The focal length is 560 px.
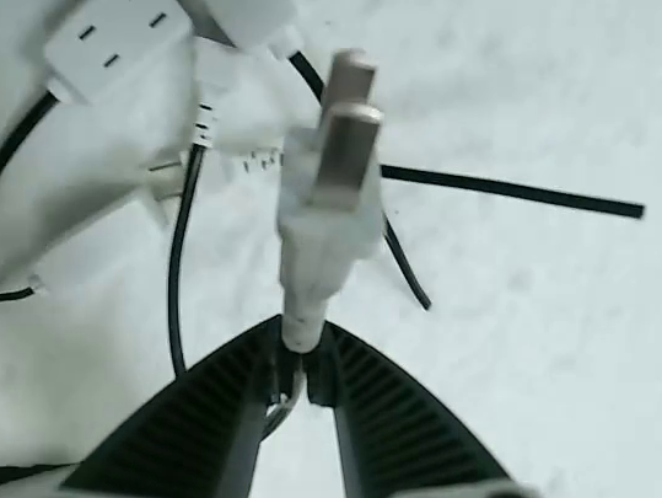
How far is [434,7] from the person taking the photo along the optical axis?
0.741 ft

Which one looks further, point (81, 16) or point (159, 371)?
point (159, 371)

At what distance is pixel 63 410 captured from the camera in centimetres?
25.1

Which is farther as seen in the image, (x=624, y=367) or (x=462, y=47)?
(x=624, y=367)

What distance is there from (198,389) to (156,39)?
15.3cm

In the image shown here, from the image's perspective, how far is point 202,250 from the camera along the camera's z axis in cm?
24.0

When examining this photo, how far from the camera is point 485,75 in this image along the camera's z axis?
237mm

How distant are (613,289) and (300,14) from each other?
0.625ft

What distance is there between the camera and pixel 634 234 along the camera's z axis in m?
0.265

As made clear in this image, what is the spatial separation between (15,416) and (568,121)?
278mm

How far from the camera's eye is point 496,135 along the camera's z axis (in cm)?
24.4

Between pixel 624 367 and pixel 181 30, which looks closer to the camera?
pixel 181 30

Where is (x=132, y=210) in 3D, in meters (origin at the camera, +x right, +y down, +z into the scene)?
(-0.074, -0.014, 0.206)

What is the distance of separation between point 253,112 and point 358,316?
0.333 ft

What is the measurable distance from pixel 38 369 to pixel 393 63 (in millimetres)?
202

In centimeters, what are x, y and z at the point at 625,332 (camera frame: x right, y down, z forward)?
(14.4, 4.1, 27.7)

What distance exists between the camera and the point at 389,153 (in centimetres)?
23.9

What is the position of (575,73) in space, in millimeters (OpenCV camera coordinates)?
(104, -75, 242)

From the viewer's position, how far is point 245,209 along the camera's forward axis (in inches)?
9.35

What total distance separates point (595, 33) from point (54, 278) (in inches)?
9.39

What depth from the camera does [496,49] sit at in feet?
0.769
